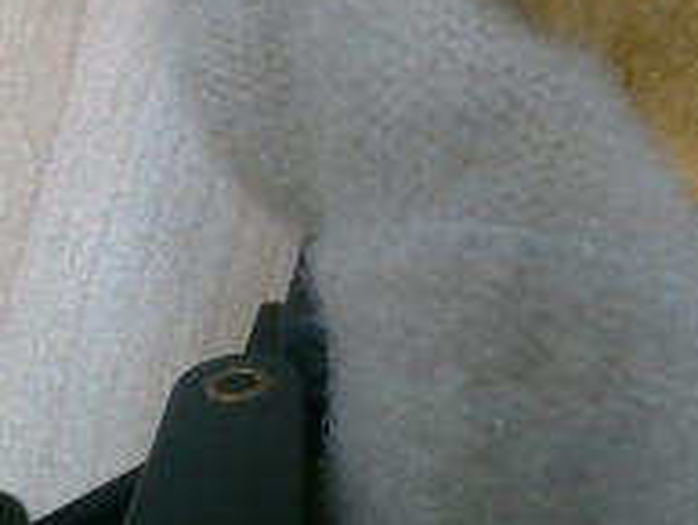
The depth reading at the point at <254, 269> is 0.114 metres.
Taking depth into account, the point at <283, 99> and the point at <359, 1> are 0.015 metres apart.
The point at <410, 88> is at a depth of 0.073 metres.
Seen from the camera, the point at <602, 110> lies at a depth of 0.072 metres.
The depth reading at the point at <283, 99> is 0.086 metres.
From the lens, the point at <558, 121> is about 0.071 metres away.
